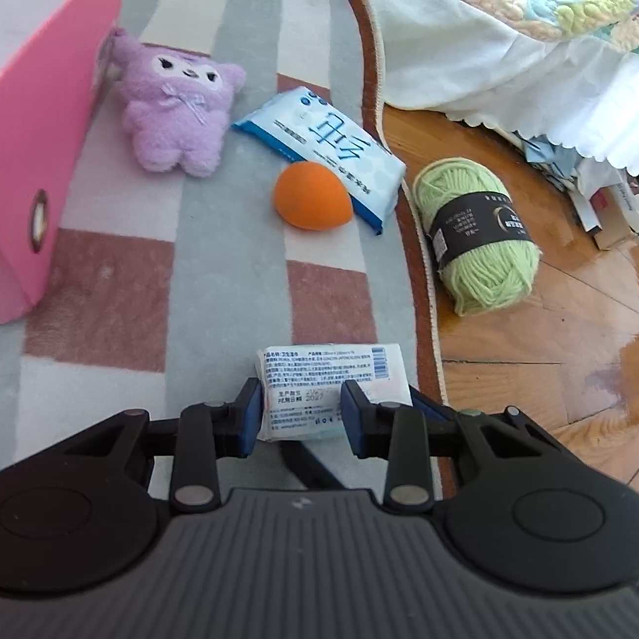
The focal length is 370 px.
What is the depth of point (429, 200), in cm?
26.0
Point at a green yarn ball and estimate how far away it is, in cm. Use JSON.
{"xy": [478, 236], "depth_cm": 22.5}
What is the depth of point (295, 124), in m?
0.235
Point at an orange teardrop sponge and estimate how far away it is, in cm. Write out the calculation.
Location: (313, 197)
Edge pixels: (313, 161), (313, 231)
Size in pixels = 231 - 161 = 70 px
Real size ≈ 4.1 cm
Distance = focal length · real size / size in pixels = 370 · 4.1 / 70 = 21.7 cm
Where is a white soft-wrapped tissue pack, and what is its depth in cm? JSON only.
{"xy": [333, 381], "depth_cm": 15.8}
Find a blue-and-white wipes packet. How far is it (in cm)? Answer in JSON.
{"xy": [331, 143], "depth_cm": 24.4}
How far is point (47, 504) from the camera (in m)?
0.049
